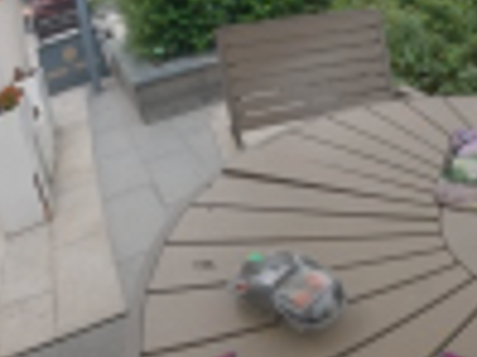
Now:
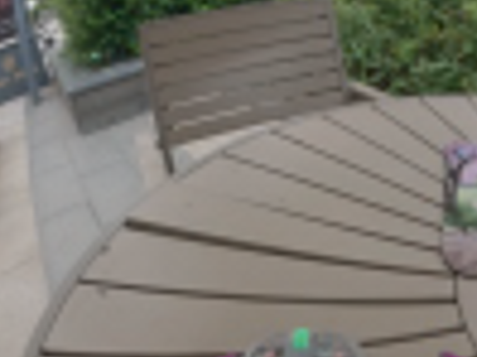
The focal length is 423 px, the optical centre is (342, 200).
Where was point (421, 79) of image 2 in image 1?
[467, 84]
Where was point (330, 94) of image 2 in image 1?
[377, 92]
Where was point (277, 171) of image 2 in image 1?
[329, 143]
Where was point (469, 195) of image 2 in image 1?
[462, 163]
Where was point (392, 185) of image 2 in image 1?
[408, 155]
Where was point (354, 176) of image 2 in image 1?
[382, 148]
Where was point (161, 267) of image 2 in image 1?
[249, 196]
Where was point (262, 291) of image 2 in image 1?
[315, 209]
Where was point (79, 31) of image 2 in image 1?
[143, 26]
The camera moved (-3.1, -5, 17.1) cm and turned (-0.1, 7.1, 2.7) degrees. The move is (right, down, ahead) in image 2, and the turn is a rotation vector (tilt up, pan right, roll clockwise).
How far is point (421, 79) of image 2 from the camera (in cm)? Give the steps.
Same point in image 1: (467, 84)
Lens distortion: too large to triangulate
Depth by eye ≈ 226.2 cm
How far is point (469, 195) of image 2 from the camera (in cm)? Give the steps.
Same point in image 1: (462, 163)
Lens distortion: small
With the camera's turn undone = (462, 163) rotated by (0.1, -7.1, -2.7) degrees = (405, 159)
Disparity in x = 405 - 469 = -64 px
Pixels from centre = 405 - 342 = 63 px
Depth = (focal length × move right - pixels from centre × move ahead) / disparity = (423 × (-3.1) - 63 × 17.1) / (-64) = (-1311.3 - 1077.3) / (-64) = -2388.6 / (-64) = 37.3 cm
